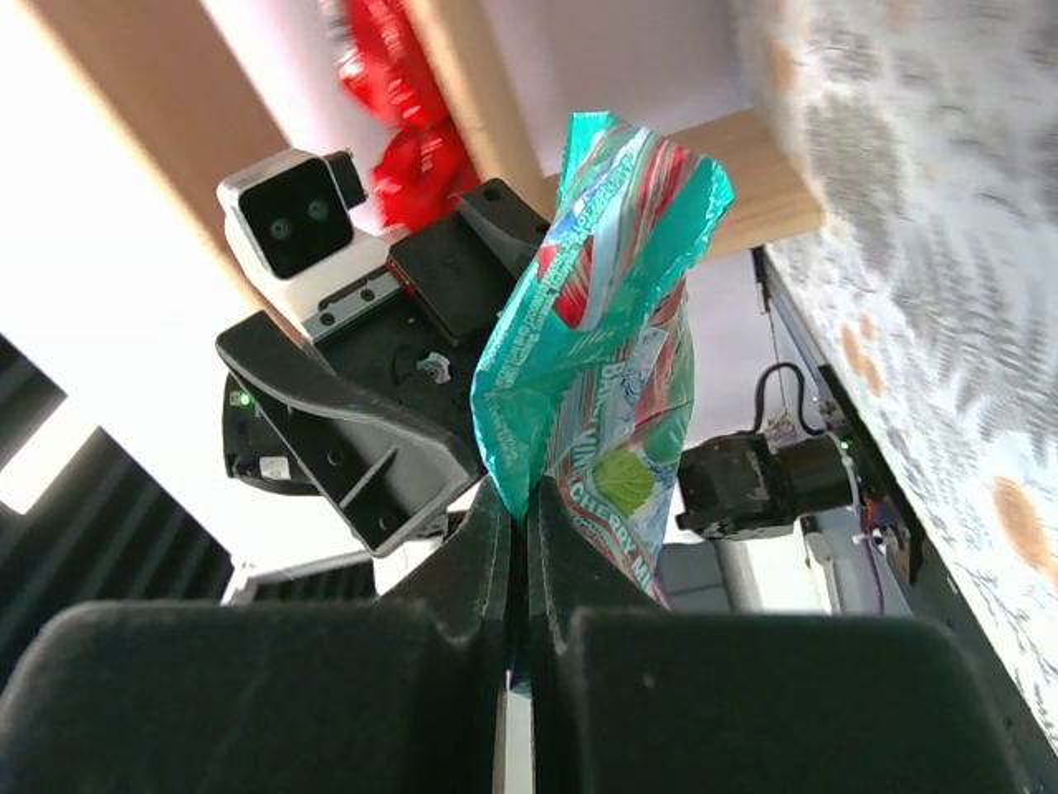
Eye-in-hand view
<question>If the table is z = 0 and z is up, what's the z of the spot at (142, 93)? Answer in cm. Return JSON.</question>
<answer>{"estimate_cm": 41.3}</answer>
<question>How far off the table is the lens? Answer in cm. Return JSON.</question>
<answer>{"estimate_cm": 12.6}</answer>
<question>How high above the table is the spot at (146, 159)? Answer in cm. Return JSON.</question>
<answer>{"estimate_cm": 41.6}</answer>
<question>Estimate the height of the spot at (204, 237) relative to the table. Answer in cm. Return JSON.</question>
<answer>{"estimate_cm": 41.7}</answer>
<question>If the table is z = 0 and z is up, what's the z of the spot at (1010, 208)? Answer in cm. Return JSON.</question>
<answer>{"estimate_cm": 0.0}</answer>
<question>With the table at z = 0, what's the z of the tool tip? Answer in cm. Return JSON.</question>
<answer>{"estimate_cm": 16.6}</answer>
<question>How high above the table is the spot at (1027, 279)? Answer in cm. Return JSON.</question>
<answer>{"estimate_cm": 0.0}</answer>
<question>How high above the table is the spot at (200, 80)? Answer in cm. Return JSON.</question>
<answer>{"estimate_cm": 41.0}</answer>
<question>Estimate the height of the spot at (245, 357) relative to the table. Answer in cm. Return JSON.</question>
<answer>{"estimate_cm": 26.8}</answer>
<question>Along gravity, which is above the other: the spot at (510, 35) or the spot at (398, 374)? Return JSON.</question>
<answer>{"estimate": "spot at (398, 374)"}</answer>
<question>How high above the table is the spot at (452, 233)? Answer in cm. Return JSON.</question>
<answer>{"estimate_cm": 20.3}</answer>
